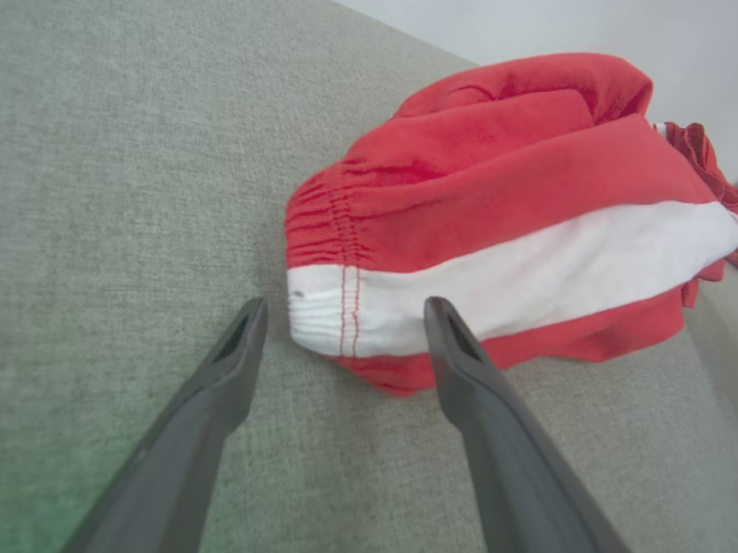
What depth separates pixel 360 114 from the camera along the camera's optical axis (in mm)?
180

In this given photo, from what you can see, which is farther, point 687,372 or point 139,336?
point 687,372

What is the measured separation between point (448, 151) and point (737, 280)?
447 millimetres

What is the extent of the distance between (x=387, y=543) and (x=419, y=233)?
0.264ft

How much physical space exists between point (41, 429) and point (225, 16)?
17.8 centimetres

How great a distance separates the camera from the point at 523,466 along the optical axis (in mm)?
62

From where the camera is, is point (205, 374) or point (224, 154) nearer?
point (205, 374)

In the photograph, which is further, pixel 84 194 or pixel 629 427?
pixel 629 427

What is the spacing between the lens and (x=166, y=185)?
110 millimetres

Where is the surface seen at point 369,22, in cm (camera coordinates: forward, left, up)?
(26.3, 0.0, 17.3)

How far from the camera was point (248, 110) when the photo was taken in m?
0.143

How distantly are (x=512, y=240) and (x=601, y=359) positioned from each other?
0.283 ft

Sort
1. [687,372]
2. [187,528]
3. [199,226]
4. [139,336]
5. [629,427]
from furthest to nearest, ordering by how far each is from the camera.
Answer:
[687,372] > [629,427] > [199,226] > [139,336] > [187,528]

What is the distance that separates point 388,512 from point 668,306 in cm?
14.5

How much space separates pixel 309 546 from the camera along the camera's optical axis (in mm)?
88

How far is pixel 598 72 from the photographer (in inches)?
6.85

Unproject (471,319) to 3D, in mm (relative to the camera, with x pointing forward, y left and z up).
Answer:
(117, -29, -12)

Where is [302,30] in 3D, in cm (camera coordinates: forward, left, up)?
(20.1, 3.5, 12.9)

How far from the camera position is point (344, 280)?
0.103 meters

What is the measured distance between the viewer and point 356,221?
0.106m

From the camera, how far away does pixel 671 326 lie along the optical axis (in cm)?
17.3

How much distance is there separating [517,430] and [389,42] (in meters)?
0.263

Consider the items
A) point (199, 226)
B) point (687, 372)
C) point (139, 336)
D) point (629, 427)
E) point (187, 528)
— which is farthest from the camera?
point (687, 372)
